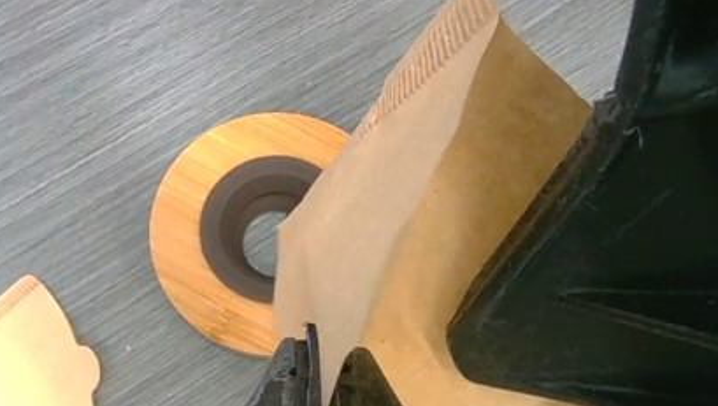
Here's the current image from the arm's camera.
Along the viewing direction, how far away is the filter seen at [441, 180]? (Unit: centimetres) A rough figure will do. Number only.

13

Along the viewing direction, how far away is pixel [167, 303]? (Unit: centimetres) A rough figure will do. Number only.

31

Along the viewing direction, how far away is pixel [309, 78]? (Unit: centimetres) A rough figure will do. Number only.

35

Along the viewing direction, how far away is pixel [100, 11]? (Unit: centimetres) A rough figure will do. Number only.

35

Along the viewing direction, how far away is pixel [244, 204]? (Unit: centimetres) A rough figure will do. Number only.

31

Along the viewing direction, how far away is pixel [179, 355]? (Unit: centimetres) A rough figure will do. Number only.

30

